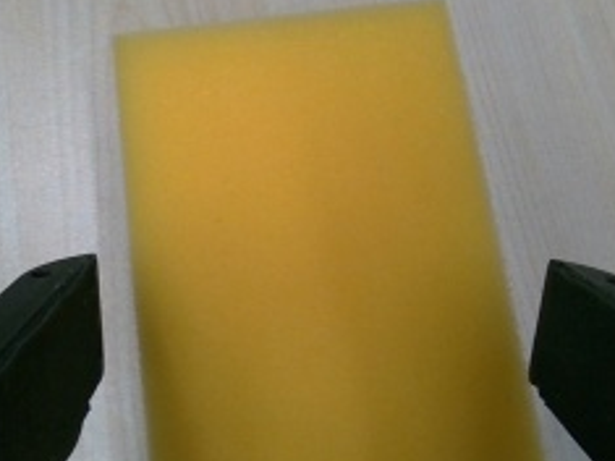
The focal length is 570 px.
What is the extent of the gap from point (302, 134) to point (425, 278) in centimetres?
4.4

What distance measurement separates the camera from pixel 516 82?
15.7cm

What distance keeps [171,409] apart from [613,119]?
134 millimetres

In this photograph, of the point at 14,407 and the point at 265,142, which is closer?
the point at 14,407

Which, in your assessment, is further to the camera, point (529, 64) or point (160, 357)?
point (529, 64)

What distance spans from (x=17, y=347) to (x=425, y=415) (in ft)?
0.267

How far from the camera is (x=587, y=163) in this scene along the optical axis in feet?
0.504

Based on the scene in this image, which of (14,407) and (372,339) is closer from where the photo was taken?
(14,407)

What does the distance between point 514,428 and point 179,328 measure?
7.2 centimetres

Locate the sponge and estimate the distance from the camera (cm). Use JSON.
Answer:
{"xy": [323, 284], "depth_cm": 12.5}

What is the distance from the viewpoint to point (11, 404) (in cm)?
6.3

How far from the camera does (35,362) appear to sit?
2.72 inches

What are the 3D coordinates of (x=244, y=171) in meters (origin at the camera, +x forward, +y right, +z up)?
(0.133, -0.015, 0.014)

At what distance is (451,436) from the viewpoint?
0.116 m

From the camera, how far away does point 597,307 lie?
81mm

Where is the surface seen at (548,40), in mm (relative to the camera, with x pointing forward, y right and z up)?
(160, 65, 51)

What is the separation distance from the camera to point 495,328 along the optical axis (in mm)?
127

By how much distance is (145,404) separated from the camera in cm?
12.3
